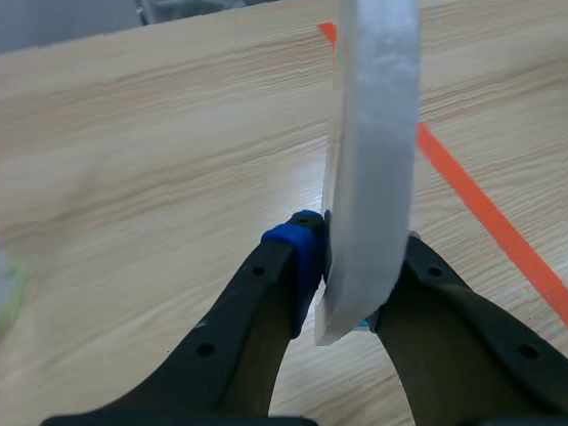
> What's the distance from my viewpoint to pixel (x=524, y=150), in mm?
322 millimetres.
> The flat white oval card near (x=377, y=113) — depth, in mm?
64 millimetres.
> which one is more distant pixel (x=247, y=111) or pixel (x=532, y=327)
Pixel (x=247, y=111).
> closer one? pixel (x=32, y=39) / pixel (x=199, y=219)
Pixel (x=199, y=219).
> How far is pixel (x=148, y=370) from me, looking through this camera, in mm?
225 millimetres.
